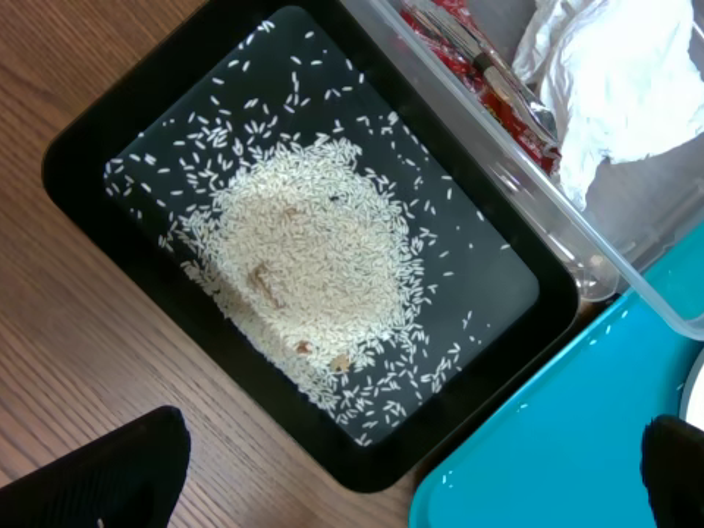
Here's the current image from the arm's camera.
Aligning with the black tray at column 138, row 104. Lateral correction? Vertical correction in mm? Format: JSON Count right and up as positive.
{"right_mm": -164, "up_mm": 35}
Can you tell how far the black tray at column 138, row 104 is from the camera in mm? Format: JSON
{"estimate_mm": 276}
